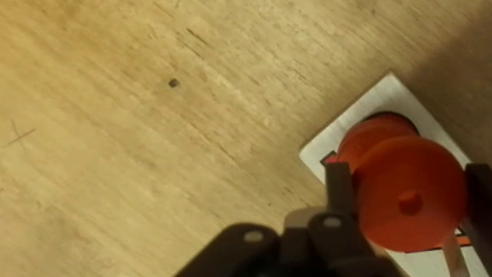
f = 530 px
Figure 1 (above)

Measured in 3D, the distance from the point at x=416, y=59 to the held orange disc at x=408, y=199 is 8.0 cm.
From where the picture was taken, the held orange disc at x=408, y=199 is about 15.8 cm away.
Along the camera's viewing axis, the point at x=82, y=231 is 27.8 cm out.
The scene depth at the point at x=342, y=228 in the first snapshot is 12.2 cm.
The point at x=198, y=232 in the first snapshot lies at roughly 26.3 cm from the camera.
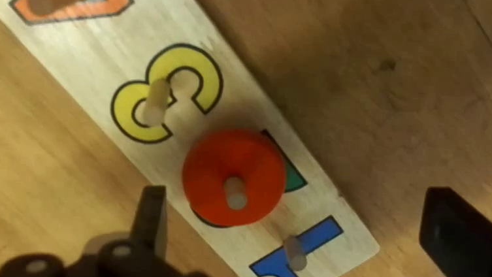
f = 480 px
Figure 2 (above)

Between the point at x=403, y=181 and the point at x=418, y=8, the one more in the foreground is the point at x=418, y=8.
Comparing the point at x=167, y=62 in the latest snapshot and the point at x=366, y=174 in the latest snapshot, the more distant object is the point at x=366, y=174 in the latest snapshot.
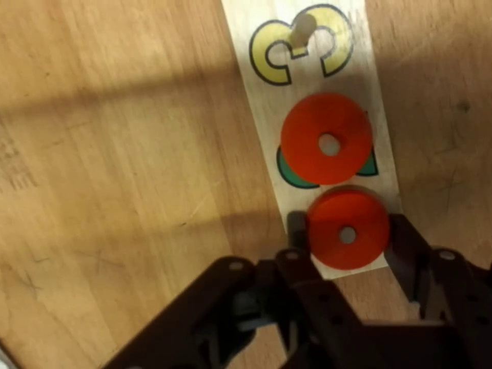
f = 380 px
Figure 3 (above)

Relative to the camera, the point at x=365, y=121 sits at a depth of 14.6 cm.
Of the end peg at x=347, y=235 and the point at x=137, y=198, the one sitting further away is the point at x=137, y=198.
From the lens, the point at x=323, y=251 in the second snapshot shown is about 20.6 cm away.
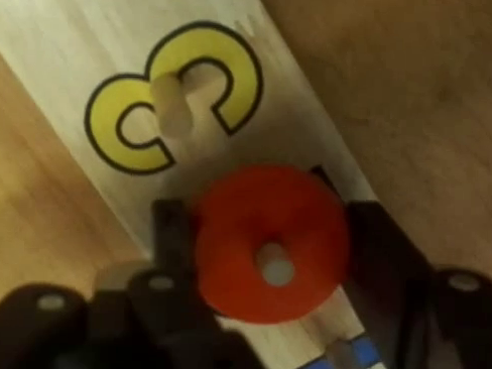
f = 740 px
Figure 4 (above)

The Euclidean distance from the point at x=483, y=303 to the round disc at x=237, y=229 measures 5.4 cm.
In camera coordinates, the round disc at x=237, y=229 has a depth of 16.3 cm.
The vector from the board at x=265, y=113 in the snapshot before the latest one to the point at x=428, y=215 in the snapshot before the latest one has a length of 9.2 cm.
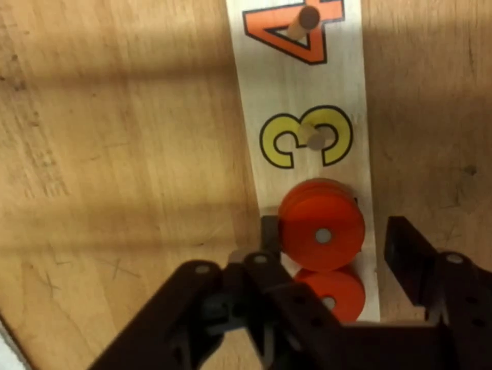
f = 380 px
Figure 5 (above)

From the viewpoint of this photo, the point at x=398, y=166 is 18.0 cm away.
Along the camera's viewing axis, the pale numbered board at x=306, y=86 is 17.0 cm out.
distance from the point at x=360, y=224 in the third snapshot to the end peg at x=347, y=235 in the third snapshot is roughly 0.7 cm
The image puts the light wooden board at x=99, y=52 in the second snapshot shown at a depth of 16.6 cm.
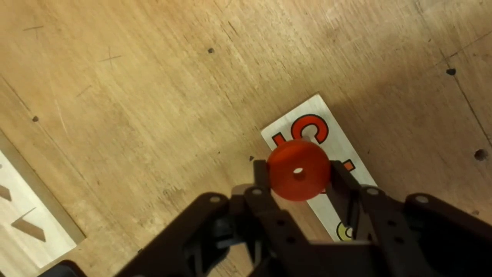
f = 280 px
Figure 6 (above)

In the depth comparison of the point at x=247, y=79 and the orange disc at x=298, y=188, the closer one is the orange disc at x=298, y=188.
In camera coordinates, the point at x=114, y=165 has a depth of 25.4 cm.
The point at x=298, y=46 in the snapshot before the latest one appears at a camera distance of 16.5 cm.
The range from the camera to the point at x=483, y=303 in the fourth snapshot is 12.8 cm.
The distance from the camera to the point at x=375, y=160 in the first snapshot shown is 16.1 cm.
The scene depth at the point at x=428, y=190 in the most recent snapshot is 23.0 cm.
